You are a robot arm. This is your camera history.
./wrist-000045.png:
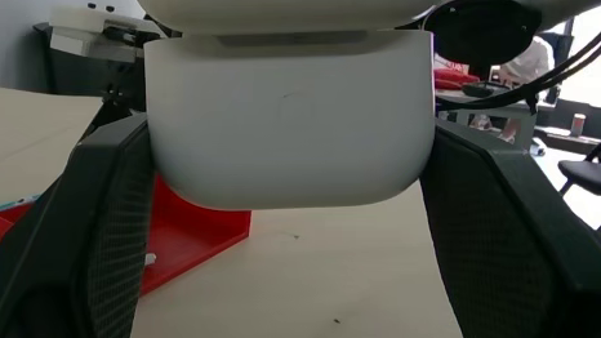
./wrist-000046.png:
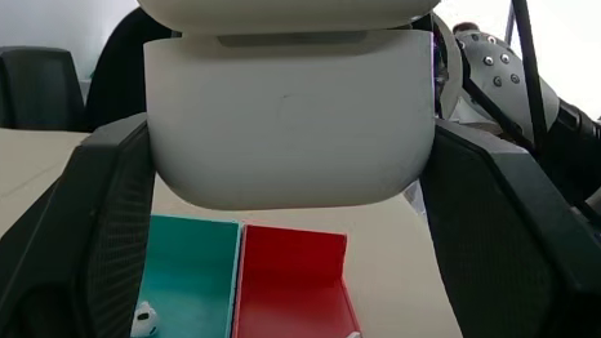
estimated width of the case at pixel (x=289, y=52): 2.9 cm
